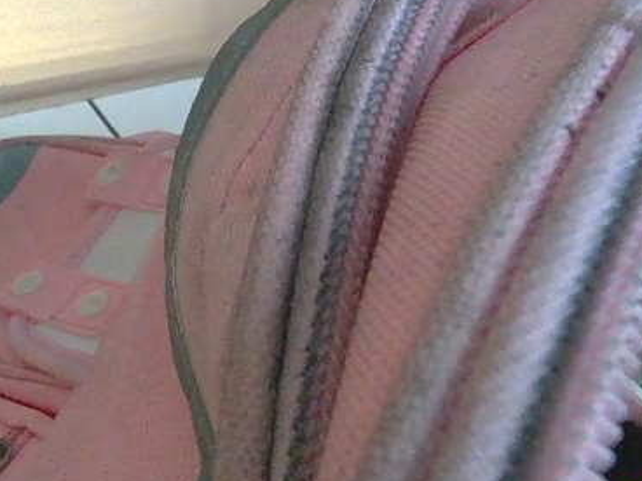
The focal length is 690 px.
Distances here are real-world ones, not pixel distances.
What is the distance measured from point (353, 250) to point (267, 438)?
0.064ft

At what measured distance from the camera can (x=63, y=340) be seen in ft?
1.01

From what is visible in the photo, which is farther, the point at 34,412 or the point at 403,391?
the point at 34,412

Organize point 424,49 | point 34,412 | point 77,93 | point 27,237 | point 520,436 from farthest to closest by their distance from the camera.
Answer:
point 77,93 > point 27,237 > point 34,412 > point 424,49 > point 520,436

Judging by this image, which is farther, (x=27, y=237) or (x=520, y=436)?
(x=27, y=237)

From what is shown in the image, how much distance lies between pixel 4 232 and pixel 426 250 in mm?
345

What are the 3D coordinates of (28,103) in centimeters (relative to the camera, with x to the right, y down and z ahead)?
(-20.5, -9.6, 47.7)

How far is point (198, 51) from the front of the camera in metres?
0.58

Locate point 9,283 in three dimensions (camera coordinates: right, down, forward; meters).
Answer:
(-0.155, 0.021, 0.332)

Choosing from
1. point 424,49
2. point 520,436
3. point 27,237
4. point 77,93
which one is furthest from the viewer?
point 77,93

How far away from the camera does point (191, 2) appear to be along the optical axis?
1.784ft

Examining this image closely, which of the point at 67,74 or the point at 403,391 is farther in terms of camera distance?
the point at 67,74

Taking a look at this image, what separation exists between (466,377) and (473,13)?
44 millimetres

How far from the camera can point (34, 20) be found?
18.37 inches

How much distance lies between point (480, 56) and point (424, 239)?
0.074 ft

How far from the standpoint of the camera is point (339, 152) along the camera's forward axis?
0.07m

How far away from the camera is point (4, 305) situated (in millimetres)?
321

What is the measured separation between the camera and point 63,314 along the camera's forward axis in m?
0.32

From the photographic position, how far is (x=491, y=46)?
2.88 inches

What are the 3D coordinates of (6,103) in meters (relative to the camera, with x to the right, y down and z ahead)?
(-0.220, -0.096, 0.472)

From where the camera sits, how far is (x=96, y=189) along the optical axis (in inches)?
14.70

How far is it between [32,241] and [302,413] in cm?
32.8

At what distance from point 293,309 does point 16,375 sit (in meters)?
0.27
